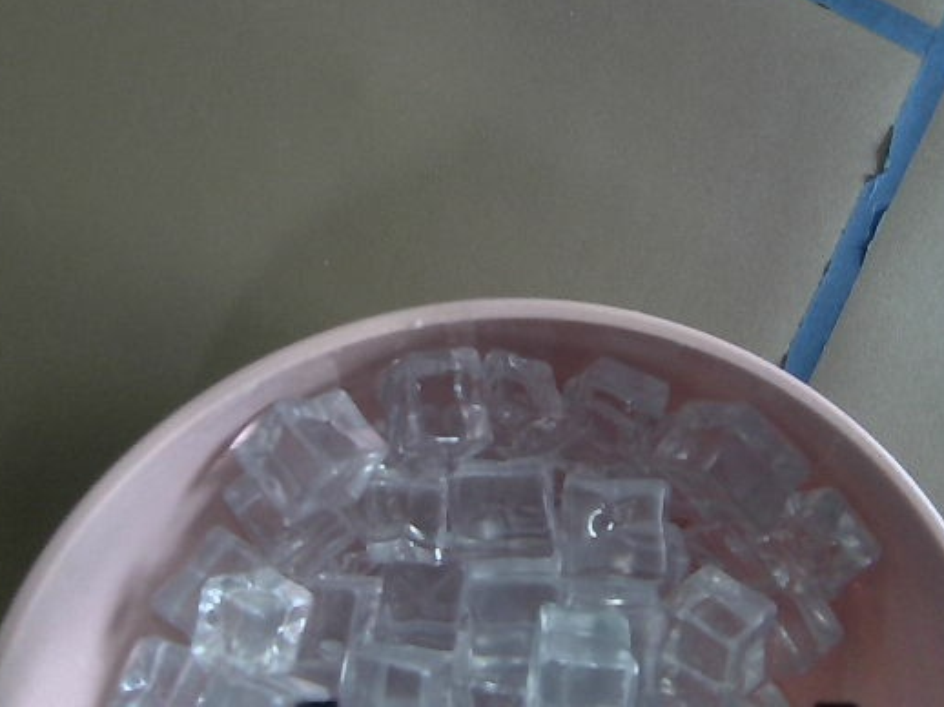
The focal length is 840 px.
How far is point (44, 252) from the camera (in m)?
0.246
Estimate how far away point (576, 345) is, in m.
0.198
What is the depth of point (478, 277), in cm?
25.4
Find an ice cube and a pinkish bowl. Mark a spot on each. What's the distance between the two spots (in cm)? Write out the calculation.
Ice cube: at (312, 450), depth ≈ 19.4 cm
Pinkish bowl: at (924, 644), depth ≈ 18.2 cm
Offset in the image plane ≈ 14.1 cm
Depth offset = 19.4 - 18.2 = 1.2 cm
Distance = √(offset in the image plane² + depth offset²) = √(14.1² + 1.2²) = 14.2 cm
